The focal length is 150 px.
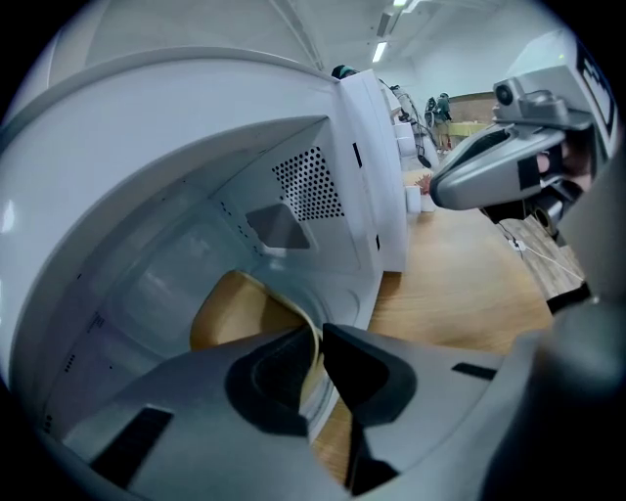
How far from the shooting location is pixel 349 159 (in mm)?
104

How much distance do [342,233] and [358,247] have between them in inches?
0.93

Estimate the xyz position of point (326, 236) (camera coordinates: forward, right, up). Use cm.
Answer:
(16.2, 1.4, 1.6)

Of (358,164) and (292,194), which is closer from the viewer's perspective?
(358,164)

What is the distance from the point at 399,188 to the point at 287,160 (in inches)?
4.37

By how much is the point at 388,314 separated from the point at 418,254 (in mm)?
125

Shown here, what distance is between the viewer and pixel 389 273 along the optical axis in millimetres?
230

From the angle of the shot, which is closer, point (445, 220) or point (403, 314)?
point (403, 314)

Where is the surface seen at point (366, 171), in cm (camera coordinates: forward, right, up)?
(12.7, 5.0, 7.6)

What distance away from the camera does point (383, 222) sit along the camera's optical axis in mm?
161

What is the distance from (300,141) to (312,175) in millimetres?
29

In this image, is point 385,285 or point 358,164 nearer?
point 358,164

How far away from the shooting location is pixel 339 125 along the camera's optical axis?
8.7 centimetres

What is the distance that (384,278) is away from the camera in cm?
22.7

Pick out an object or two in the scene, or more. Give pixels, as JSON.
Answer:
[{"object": "tan food container", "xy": [230, 308]}]

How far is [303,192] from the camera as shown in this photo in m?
0.133

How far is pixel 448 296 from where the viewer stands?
15.6cm

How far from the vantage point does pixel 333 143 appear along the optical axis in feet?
0.299
